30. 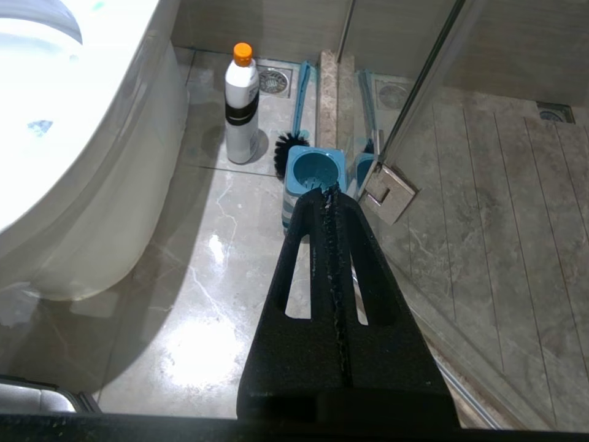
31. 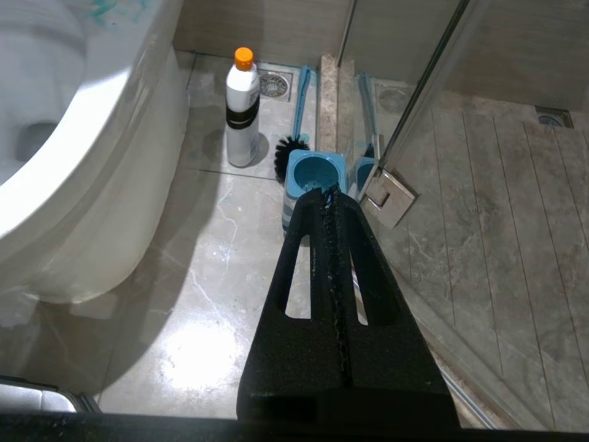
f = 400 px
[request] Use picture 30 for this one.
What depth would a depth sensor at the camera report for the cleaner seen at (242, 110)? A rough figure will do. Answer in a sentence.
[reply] The cleaner seen at (242, 110) sits about 73 cm away.
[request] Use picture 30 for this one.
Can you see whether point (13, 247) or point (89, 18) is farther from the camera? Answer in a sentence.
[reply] The farther one is point (89, 18).
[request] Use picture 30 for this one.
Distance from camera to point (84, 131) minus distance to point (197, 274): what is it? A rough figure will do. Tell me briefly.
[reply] About -35 cm.
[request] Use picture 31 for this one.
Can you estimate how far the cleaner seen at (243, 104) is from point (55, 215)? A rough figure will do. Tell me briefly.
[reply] approx 42 cm
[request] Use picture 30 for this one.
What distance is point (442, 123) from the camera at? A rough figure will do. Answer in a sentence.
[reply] That's 42 cm.
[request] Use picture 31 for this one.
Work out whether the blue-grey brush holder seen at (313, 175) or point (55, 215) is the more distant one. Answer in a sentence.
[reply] I'd go with the blue-grey brush holder seen at (313, 175).
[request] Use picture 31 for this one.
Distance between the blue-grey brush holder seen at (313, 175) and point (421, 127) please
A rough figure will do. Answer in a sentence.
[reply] It's about 31 cm.
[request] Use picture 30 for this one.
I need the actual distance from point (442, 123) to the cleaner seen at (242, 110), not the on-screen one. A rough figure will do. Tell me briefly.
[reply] ~42 cm
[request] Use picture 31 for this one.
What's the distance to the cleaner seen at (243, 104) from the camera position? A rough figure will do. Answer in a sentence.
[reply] That's 72 cm.
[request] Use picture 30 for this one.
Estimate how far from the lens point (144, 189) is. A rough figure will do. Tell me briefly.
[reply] Depth: 71 cm.
